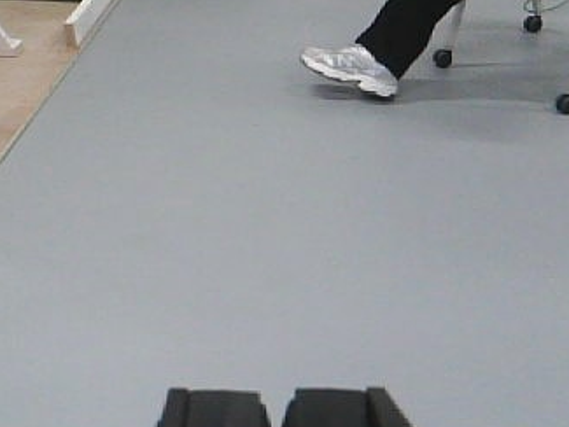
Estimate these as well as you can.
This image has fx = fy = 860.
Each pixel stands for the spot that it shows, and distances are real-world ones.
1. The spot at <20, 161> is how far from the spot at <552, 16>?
2.06 m
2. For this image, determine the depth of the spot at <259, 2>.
3.28 m
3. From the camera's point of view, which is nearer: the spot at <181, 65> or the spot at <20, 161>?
The spot at <20, 161>
